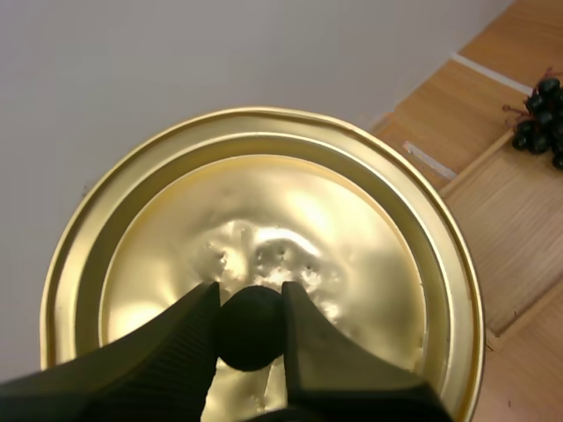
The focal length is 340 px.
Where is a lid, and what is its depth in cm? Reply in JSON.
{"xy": [241, 198], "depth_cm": 14.7}
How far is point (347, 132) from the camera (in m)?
0.138
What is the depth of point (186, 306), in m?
0.101
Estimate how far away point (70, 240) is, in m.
0.136
